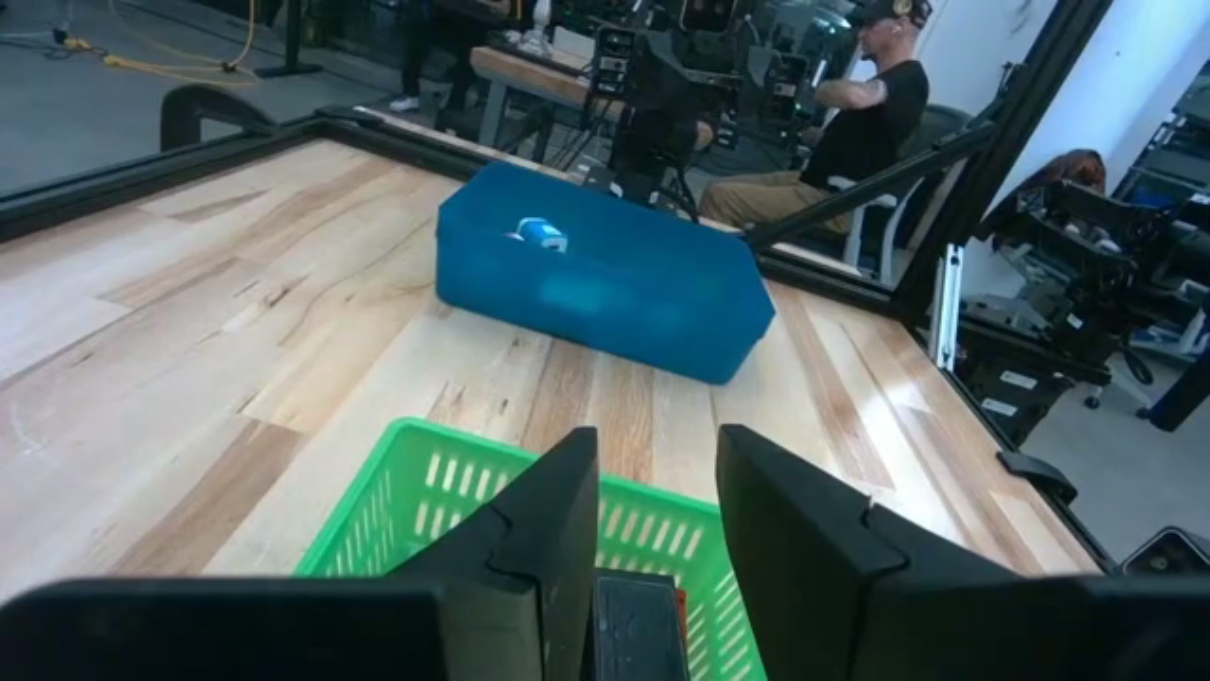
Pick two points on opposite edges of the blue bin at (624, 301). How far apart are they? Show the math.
Real size ≈ 25.2 cm
Opposite edges: (437, 221), (770, 322)
Size in pixels = √((770 − 437)² + (322 − 221)²) = 348 px
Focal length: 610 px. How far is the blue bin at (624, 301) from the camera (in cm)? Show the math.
Distance from the camera = focal length × real size / size in pixels = 610 × 25.2 / 348 = 44.2 cm
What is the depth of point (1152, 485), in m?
2.751
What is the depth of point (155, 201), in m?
0.468
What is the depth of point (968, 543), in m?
0.403
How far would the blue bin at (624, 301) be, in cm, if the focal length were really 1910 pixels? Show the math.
Distance from the camera = focal length × real size / size in pixels = 1910 × 25.2 / 348 = 138.3 cm
